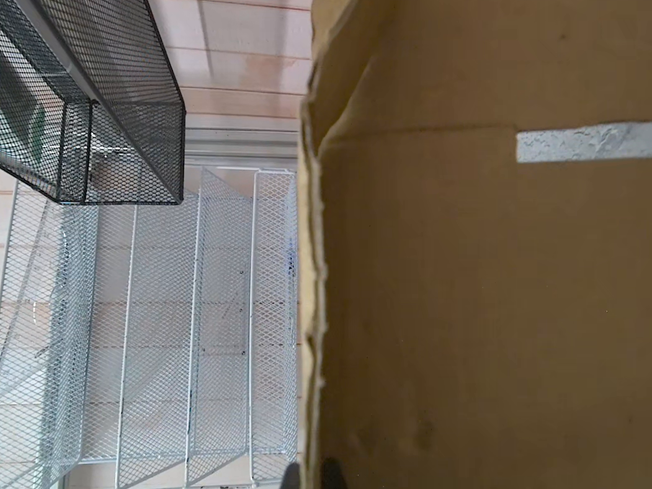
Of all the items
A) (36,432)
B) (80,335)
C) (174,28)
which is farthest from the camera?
(80,335)

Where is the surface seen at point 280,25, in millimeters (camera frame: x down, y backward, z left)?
(-199, -403, 45)

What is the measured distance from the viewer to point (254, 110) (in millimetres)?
549

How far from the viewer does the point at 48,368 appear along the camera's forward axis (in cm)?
47.0

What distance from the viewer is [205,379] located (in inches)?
21.27

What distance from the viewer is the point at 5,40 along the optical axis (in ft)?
0.97

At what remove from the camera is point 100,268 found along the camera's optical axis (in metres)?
0.55

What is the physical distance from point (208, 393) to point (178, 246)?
0.614ft

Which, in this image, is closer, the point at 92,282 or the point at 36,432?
the point at 36,432

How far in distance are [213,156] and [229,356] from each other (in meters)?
0.26

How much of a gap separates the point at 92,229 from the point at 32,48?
0.831 ft

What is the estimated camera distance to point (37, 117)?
0.34 meters

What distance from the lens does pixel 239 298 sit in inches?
22.19

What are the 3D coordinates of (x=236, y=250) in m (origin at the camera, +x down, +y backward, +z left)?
(0.008, -0.570, 0.126)

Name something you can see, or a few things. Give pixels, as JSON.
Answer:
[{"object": "cardboard", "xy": [581, 332]}]

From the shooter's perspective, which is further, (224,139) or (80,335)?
(224,139)

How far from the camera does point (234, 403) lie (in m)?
0.54

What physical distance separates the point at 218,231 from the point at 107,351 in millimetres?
203
